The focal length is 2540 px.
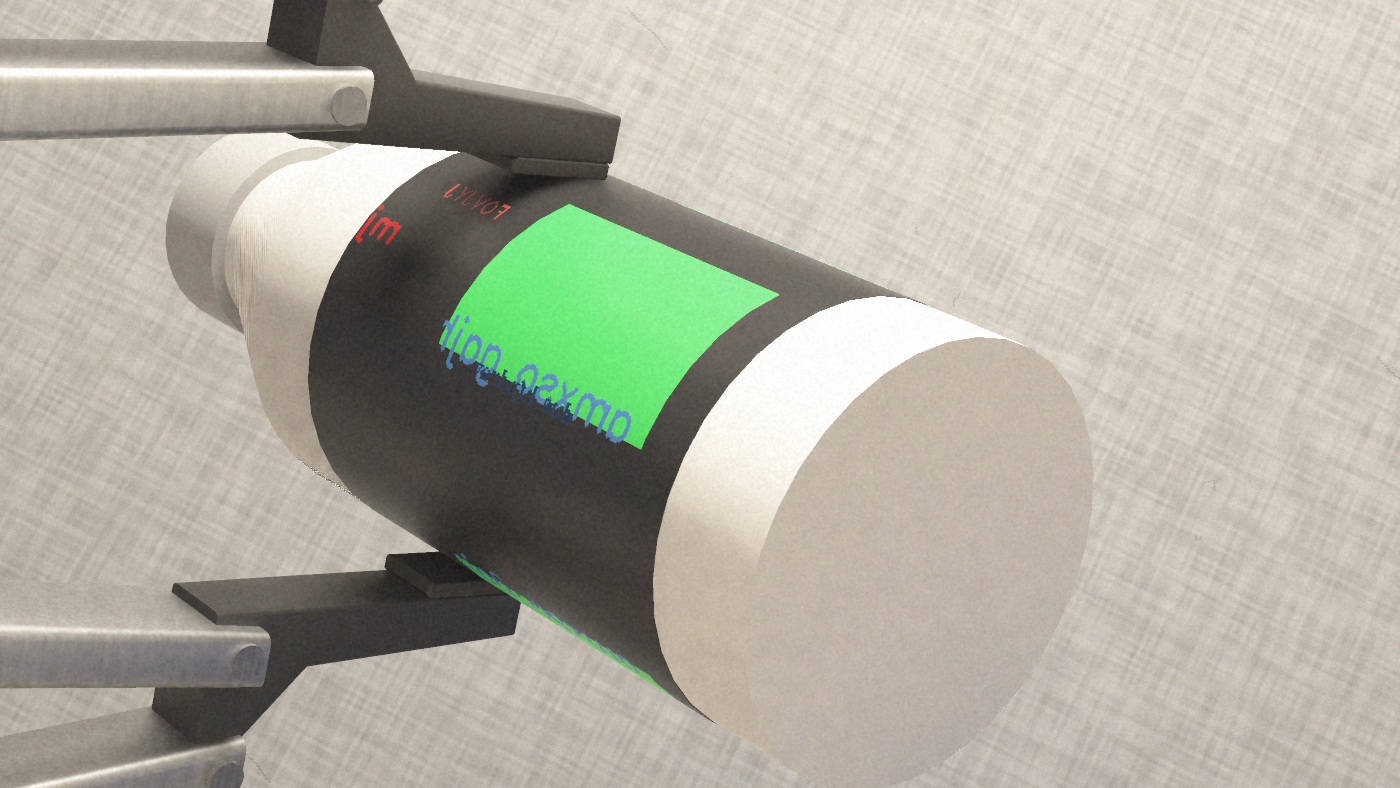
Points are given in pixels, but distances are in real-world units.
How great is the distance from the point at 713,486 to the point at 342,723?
0.280 metres

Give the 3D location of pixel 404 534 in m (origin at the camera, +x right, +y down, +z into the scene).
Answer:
(-0.063, 0.030, 0.537)

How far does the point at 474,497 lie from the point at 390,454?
0.018 metres

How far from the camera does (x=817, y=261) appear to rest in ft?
0.956

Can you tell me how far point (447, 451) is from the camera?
296mm

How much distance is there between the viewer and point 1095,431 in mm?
543

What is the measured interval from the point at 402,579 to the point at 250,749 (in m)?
0.217

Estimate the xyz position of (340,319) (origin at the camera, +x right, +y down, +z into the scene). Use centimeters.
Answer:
(-4.4, -0.9, 31.1)

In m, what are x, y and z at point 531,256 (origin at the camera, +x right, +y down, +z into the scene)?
(-0.020, -0.016, 0.296)

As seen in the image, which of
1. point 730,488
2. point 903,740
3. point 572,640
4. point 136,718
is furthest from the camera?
point 572,640

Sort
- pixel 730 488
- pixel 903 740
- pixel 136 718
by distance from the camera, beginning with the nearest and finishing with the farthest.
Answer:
pixel 730 488, pixel 903 740, pixel 136 718

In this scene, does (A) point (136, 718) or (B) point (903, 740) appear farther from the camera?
(A) point (136, 718)

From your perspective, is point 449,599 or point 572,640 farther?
point 572,640

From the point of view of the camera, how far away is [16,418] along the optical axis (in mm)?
543

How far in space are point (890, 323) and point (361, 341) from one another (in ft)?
0.237

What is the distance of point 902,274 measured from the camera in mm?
552

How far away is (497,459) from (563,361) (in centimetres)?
1.4

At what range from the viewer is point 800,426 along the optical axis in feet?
0.850

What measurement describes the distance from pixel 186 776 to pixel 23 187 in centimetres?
28.8

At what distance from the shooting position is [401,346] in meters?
0.302

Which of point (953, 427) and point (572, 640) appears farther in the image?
point (572, 640)

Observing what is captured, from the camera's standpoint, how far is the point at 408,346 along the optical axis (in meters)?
0.301

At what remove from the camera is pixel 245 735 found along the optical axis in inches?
20.69
